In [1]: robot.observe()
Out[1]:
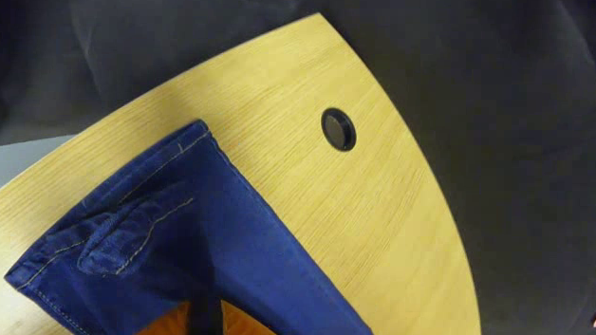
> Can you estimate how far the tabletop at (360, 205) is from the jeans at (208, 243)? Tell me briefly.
approx 208 mm
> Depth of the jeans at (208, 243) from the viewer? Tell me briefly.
Looks like 235 mm.
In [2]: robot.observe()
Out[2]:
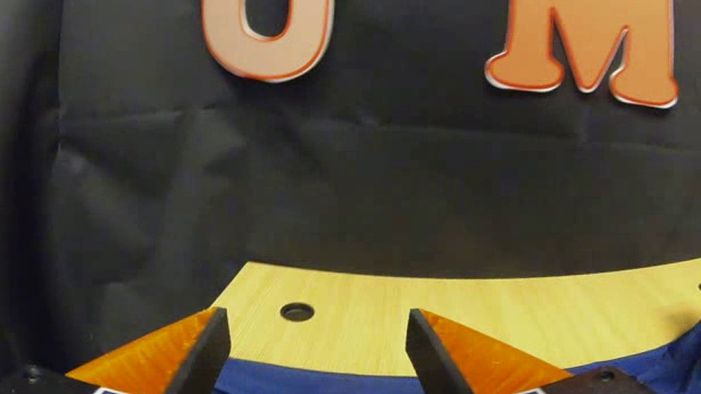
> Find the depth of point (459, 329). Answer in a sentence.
I'd estimate 132 mm.
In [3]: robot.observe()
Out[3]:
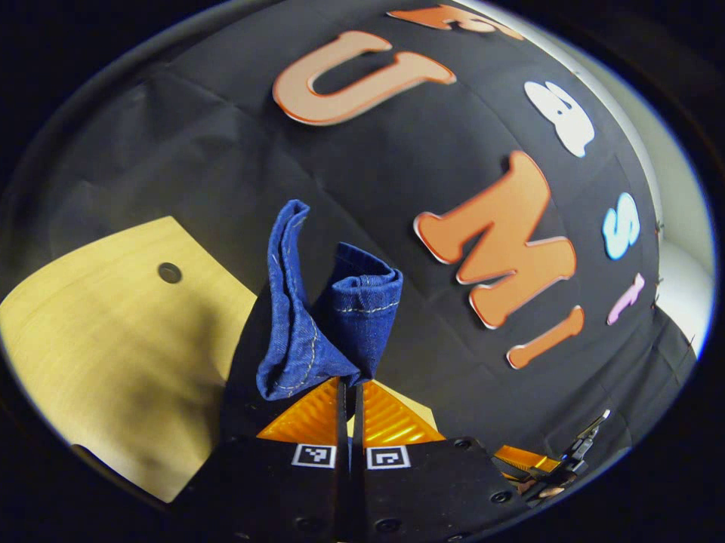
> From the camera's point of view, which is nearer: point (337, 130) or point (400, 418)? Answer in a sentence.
That would be point (400, 418).
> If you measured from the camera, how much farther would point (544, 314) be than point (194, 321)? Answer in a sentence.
Point (544, 314) is 101 mm farther back.
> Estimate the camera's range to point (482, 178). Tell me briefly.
Around 373 mm.
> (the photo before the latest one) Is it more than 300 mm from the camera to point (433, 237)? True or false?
True
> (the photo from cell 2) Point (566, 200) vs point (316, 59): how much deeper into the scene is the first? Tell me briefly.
Around 78 mm deeper.
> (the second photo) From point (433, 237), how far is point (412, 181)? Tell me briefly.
Roughly 134 mm in a straight line.
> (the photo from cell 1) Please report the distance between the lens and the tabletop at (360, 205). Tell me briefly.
Approximately 376 mm.
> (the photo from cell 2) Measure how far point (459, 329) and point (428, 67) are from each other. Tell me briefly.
~444 mm
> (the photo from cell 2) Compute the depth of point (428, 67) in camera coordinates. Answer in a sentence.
I'd estimate 480 mm.
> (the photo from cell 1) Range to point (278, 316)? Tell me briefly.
265 mm from the camera.
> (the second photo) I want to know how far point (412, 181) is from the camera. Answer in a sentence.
It's 580 mm away.
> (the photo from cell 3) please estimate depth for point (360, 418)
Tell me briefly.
About 86 mm.
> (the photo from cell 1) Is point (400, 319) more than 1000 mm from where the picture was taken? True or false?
False
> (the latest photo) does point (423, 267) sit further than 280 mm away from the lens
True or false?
True
